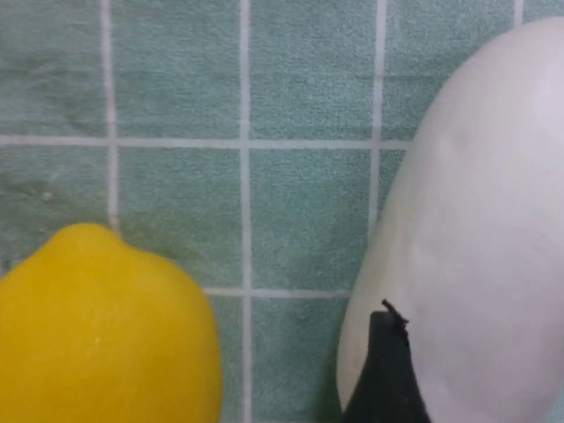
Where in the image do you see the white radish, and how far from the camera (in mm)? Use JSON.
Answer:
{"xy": [502, 223], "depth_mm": 117}

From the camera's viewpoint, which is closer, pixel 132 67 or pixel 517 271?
pixel 517 271

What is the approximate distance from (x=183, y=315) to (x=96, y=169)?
0.057 metres

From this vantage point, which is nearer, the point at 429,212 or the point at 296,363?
the point at 429,212

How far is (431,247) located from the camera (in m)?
0.124

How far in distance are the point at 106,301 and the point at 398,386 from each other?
0.267ft

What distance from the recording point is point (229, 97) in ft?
0.532

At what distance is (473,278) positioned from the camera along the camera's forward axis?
0.121 m

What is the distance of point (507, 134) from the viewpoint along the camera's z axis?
0.117 m

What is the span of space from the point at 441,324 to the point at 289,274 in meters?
0.058

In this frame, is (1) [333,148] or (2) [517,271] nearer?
(2) [517,271]

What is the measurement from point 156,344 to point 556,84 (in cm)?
11.4

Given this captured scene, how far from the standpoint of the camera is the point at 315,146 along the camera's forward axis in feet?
0.531

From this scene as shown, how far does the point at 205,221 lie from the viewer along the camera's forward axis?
169 mm

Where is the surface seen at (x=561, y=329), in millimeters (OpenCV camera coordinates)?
(67, 28, 123)

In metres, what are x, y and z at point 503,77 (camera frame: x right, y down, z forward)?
(0.052, -0.031, 0.121)

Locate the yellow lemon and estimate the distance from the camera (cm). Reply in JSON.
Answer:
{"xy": [86, 329], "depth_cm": 13.1}

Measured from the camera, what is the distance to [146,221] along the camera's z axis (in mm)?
171

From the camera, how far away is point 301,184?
0.539 ft
